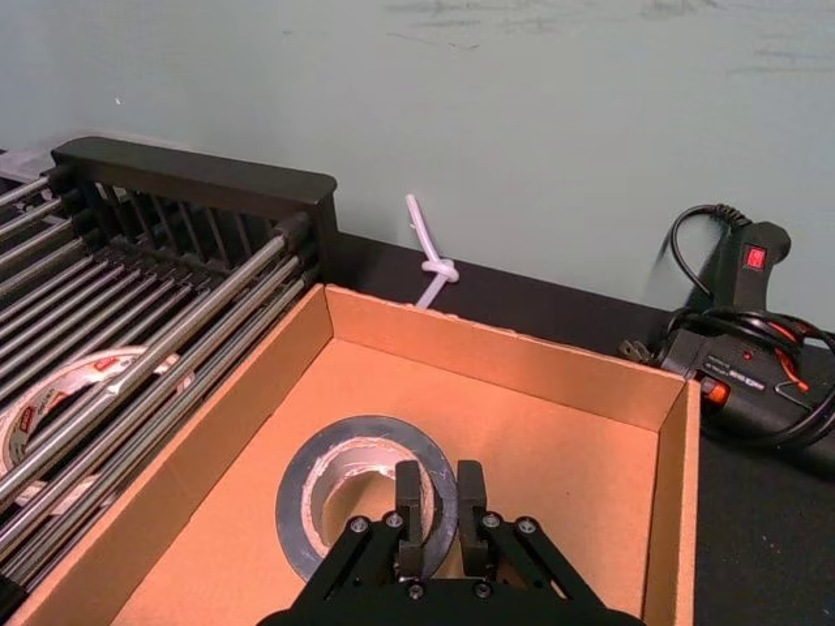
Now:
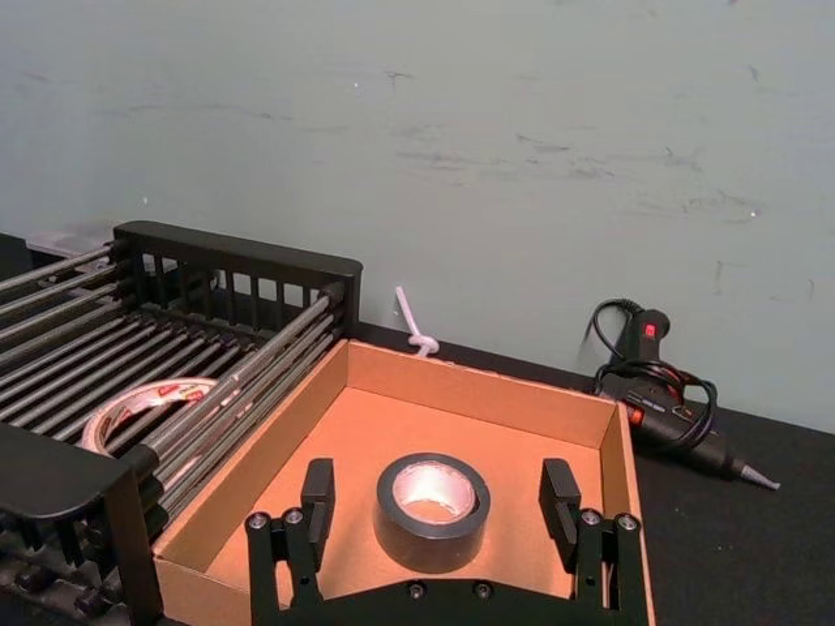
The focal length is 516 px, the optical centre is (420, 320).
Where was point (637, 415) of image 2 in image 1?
[719, 392]
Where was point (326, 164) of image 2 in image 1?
[297, 34]
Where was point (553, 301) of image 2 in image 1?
[613, 210]
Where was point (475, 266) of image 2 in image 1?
[503, 165]
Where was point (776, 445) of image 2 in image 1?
out of view
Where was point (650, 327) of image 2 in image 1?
[756, 254]
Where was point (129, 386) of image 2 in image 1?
[77, 353]
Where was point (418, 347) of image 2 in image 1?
[433, 275]
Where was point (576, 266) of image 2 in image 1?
[647, 159]
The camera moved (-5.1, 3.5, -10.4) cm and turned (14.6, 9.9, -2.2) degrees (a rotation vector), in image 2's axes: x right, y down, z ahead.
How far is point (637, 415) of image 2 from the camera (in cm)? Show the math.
In image 1: (719, 392)
Lens distortion: small
With the camera's turn undone = (719, 392) rotated by (-14.6, -9.9, 2.2) degrees = (620, 532)
Parallax in y = 532 - 415 = 117 px
Pixels from centre = 532 - 320 = 212 px
Depth = (focal length · move down - pixels from centre · move ahead) / parallax = (516 · 3.5 - 212 · (-10.4)) / 117 = (1806 - (-2204.8)) / 117 = 4010.8 / 117 = 34.3 cm
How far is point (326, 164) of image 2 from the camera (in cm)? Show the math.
In image 1: (297, 34)
Lens distortion: small
With the camera's turn undone = (297, 34) rotated by (-14.6, -9.9, 2.2) degrees = (224, 172)
Parallax in x = 224 - 326 = -102 px
Pixels from centre = 224 - 420 = -196 px
Depth = (focal length · move right - pixels from centre · move ahead) / parallax = (516 · (-5.1) - (-196) · (-10.4)) / (-102) = (-2631.6 - 2038.4) / (-102) = -4670 / (-102) = 45.8 cm
